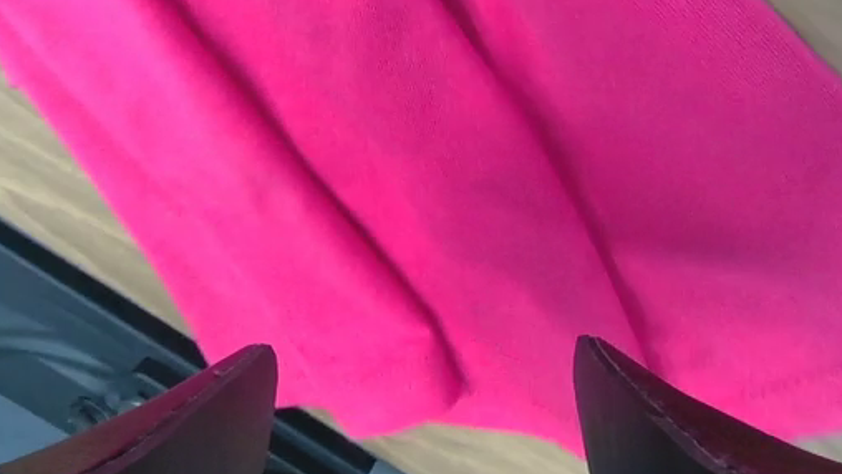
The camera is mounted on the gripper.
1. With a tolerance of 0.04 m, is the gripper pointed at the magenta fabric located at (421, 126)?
yep
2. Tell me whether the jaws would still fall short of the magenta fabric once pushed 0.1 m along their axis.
nope
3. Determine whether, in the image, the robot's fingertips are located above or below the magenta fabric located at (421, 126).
below
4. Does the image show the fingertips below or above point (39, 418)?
above
